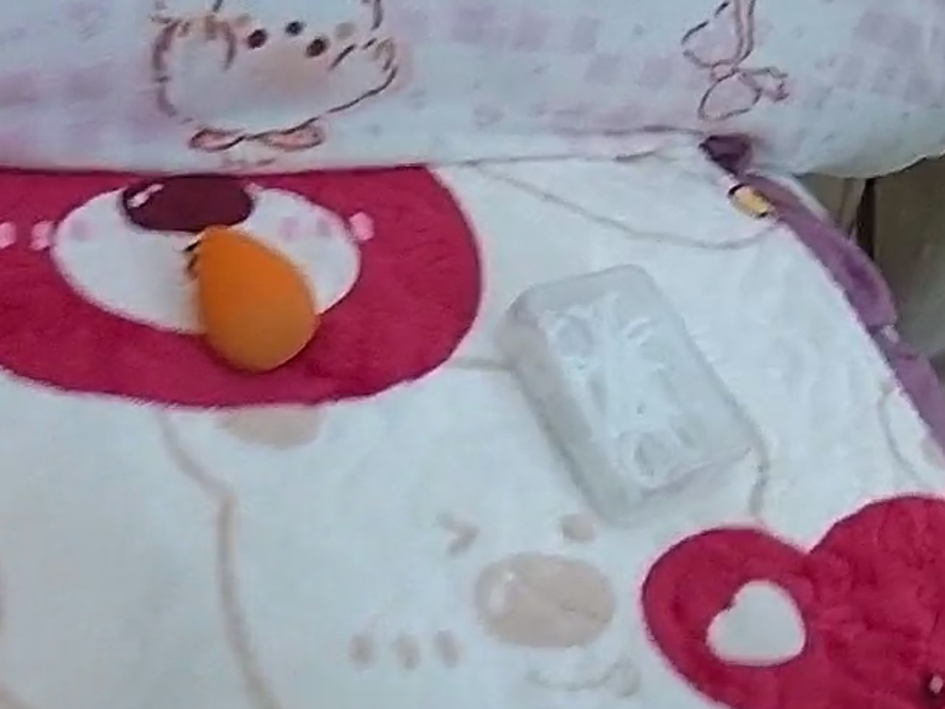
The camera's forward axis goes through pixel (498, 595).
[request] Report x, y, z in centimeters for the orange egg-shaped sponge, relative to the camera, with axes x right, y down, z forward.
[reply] (-8.0, -6.7, 35.0)
